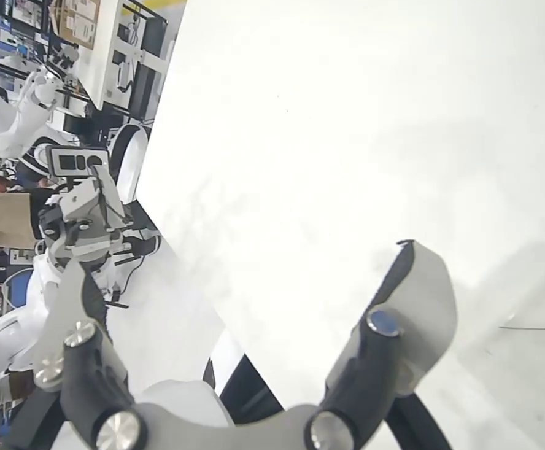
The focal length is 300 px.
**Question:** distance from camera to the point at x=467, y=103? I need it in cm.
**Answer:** about 21.7 cm

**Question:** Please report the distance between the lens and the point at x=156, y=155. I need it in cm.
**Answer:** about 56.5 cm

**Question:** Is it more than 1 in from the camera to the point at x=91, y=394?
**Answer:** yes

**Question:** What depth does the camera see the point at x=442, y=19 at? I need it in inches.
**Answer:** about 9.2 in

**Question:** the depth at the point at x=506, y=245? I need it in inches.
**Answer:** about 7.6 in

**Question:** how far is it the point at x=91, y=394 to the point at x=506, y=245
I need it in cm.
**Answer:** about 23.2 cm

